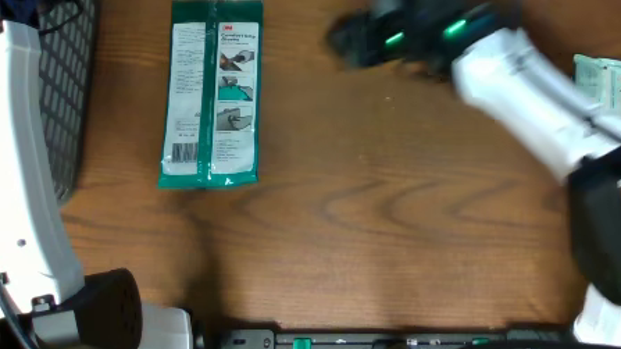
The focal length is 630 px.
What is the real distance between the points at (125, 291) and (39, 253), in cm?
10.1
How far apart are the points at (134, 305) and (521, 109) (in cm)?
35.0
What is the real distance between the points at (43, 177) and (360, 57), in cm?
41.7
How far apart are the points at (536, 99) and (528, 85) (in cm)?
1.9
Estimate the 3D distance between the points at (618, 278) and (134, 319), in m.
0.37
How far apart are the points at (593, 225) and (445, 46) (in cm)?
22.6
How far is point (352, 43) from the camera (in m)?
0.78
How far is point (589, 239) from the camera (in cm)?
48.9
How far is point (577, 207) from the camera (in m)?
0.48
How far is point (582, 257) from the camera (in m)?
0.52
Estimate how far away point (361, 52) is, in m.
0.76
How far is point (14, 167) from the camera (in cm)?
38.5
